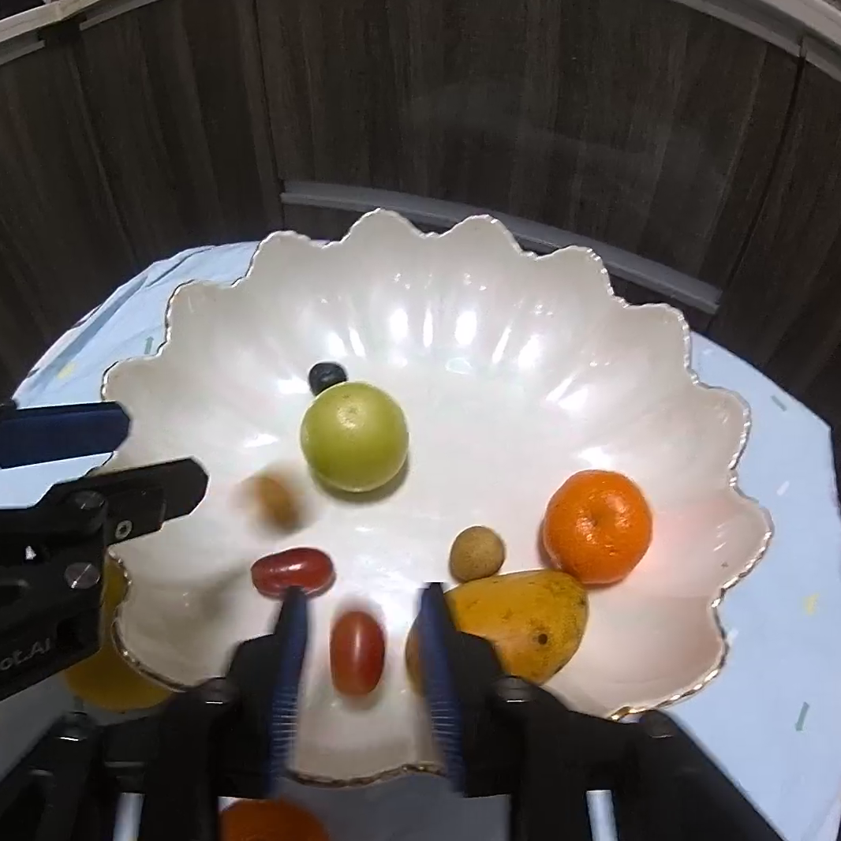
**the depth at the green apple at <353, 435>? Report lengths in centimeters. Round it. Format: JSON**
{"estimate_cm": 20}

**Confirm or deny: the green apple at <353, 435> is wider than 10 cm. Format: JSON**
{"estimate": false}

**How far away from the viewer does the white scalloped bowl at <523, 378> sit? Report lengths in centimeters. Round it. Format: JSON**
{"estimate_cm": 26}

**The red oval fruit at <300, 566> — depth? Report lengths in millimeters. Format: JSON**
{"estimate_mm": 189}

